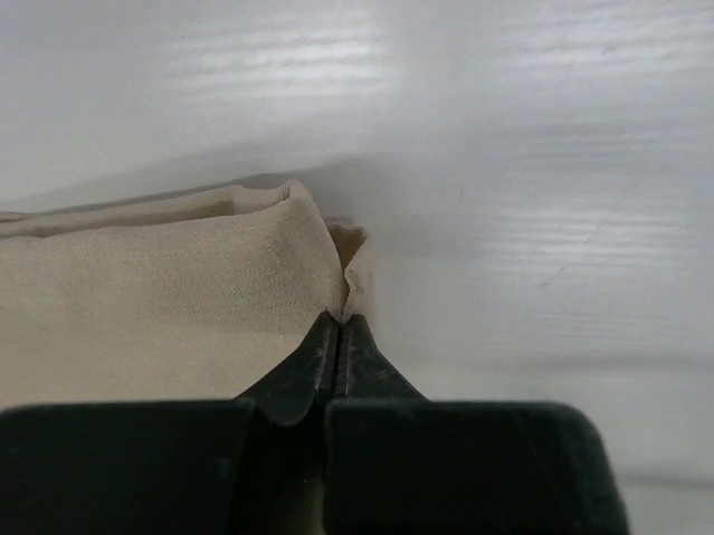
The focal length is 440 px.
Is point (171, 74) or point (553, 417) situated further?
point (171, 74)

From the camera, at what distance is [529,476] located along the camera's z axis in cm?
3.1

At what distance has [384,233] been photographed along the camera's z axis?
174mm

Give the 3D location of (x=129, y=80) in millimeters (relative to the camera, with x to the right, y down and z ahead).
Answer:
(-84, -69, 161)

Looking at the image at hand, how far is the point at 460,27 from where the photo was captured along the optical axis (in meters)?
0.14

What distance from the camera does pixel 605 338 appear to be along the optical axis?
178mm

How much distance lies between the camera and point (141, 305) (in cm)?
20.0

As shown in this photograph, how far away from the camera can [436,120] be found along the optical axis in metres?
0.15

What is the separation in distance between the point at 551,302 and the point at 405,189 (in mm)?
75

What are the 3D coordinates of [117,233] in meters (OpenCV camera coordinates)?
(-0.102, -0.014, 0.186)

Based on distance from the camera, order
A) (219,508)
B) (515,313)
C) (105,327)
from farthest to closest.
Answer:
(105,327), (515,313), (219,508)

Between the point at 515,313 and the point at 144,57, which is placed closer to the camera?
the point at 144,57

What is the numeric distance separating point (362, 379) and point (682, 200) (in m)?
0.14

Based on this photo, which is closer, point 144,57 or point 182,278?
point 144,57

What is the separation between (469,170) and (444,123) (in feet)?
0.06

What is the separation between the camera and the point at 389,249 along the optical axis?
176 mm

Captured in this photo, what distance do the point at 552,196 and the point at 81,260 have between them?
197 millimetres

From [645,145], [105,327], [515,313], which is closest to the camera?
[645,145]

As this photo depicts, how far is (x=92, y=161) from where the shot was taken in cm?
17.6

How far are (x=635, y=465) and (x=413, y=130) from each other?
18.7cm

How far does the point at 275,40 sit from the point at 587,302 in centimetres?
15.2

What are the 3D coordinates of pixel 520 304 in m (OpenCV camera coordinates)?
(0.067, 0.015, 0.177)

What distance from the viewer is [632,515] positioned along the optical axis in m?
0.22
